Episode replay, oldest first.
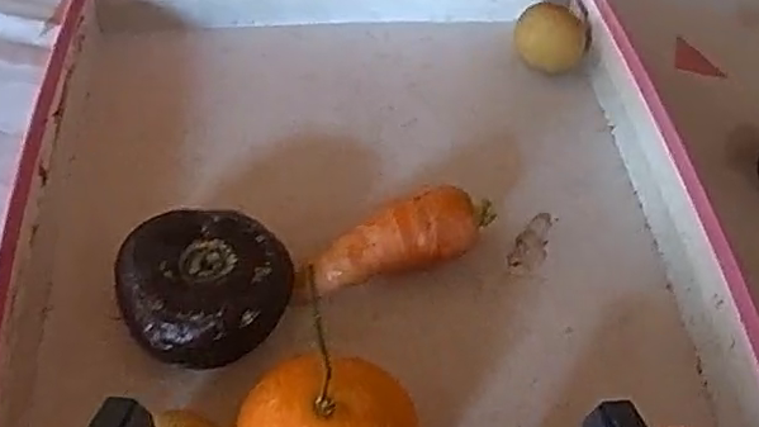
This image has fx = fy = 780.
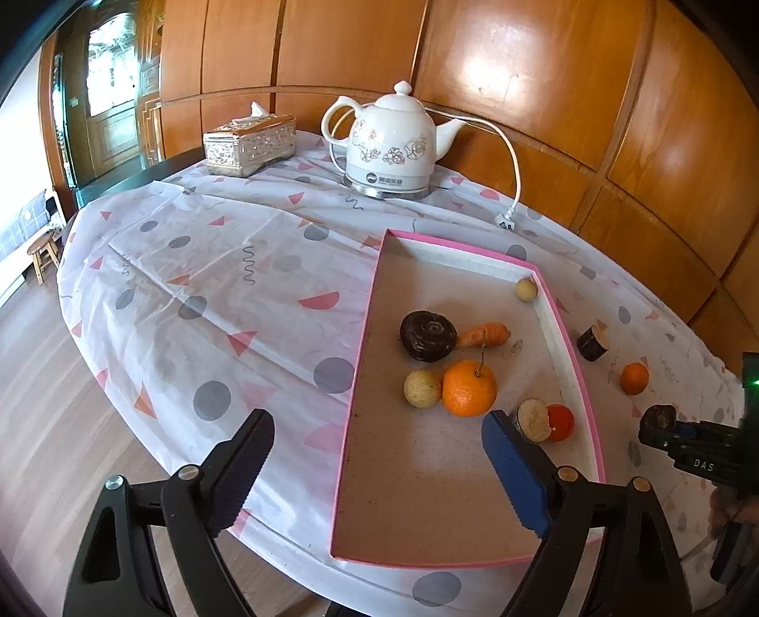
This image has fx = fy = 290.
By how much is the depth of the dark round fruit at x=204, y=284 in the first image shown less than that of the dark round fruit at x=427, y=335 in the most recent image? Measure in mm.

32

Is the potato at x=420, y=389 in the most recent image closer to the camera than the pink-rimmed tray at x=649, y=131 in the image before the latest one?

Yes

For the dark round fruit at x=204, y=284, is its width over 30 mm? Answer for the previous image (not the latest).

Yes

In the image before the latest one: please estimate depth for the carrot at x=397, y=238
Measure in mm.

208

